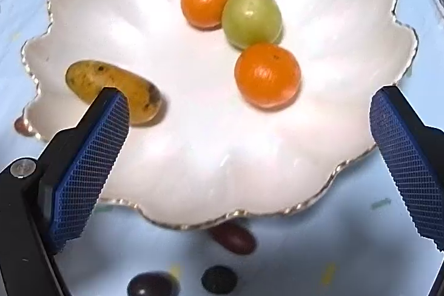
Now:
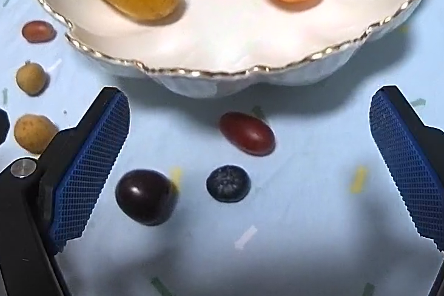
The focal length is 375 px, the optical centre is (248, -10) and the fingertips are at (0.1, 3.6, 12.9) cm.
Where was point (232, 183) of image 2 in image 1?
[223, 281]
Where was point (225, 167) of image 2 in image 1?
[215, 267]
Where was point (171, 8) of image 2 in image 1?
[153, 115]
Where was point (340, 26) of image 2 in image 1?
[314, 132]
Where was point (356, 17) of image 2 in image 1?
[330, 123]
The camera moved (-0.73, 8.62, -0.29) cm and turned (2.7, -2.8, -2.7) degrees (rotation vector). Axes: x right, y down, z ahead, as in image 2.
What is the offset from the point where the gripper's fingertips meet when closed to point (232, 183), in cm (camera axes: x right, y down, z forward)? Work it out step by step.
Same point in image 1: (223, 281)
Lens distortion: too large to triangulate
Depth ~ 16.8 cm
Right of the camera ~ -0.8 cm
Down from the camera ~ 9.5 cm
From the fingertips = (right, down, depth) - fingertips = (-0.8, 9.5, 16.8) - (0.1, 3.6, 12.9) = (-0.9, 5.9, 3.9) cm
If I closed now, would that point be between the fingertips? no
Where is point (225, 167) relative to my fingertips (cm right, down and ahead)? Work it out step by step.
Same point in image 1: (215, 267)
Lens distortion: too large to triangulate
Depth ~ 17.7 cm
Right of the camera ~ -1.2 cm
Down from the camera ~ 9.1 cm
From the fingertips = (right, down, depth) - fingertips = (-1.2, 9.1, 17.7) - (0.1, 3.6, 12.9) = (-1.3, 5.5, 4.8) cm
If I closed now, would that point be between the fingertips? no
